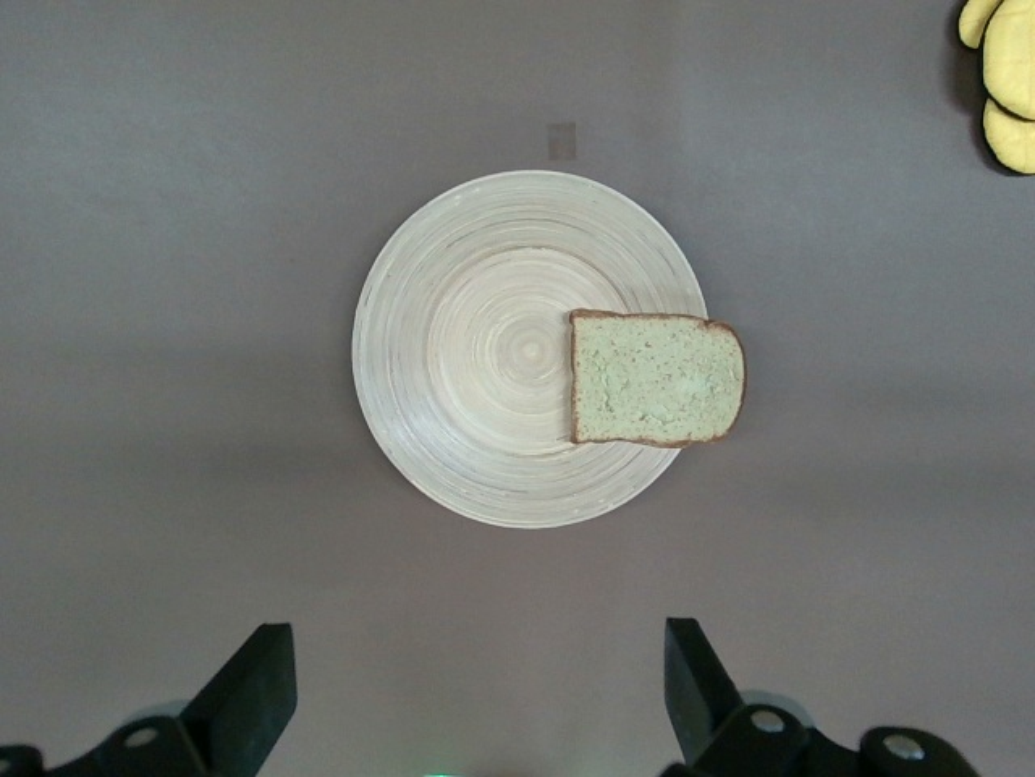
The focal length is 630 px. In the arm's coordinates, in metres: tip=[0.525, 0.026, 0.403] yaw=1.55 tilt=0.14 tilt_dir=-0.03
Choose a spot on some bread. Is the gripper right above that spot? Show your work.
Bread: at (655, 376)
Where the gripper would land: (510, 361)
Offset right in the picture ≈ 0.120 m
Offset up in the picture ≈ -0.008 m
Picture right, in the arm's axes = (cos(yaw), sin(yaw)) = (cos(1.55), sin(1.55)) = (0.021, 1.000)
Picture up, in the arm's axes = (-sin(yaw), cos(yaw)) = (-1.000, 0.021)
Move = offset right × picture right + offset up × picture up = 0.120 × (0.021, 1.000) + (-0.008) × (-1.000, 0.021) = (0.011, 0.120) m
Target = tip + move = (0.525, 0.026) + (0.011, 0.120) = (0.536, 0.146) m
Distance to move = √(0.011² + 0.120²) = 0.121 m
Lined up (within 0.02 m)? 0.121 ≥ 0.02, so no
